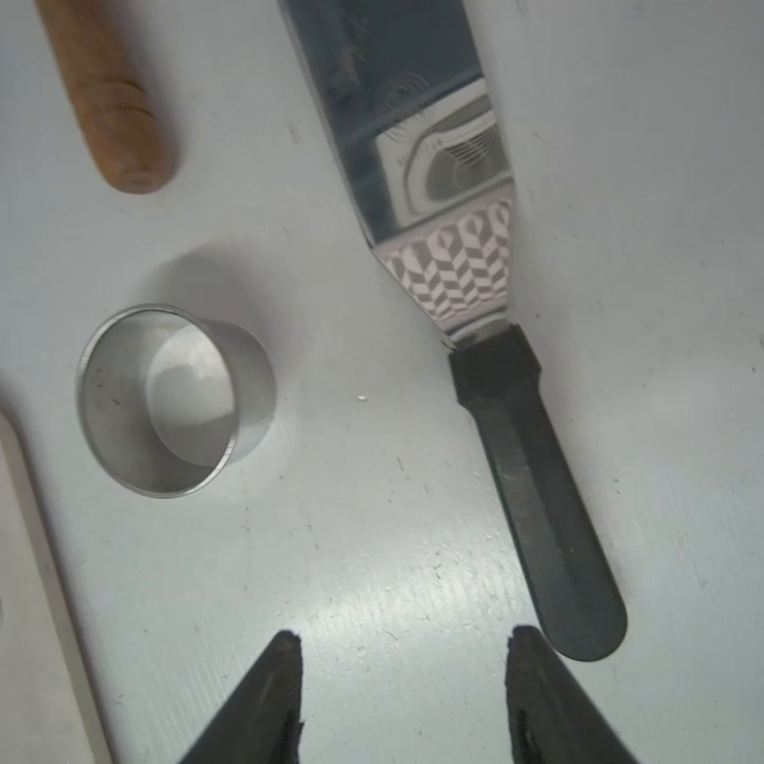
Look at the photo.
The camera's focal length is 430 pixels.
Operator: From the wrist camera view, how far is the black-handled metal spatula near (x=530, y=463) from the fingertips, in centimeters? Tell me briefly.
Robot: About 8.6 cm.
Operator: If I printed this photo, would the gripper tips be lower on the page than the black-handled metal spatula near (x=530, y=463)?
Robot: Yes.
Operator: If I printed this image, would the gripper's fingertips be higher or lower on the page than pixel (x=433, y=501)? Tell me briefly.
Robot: The gripper's fingertips are lower in the image.
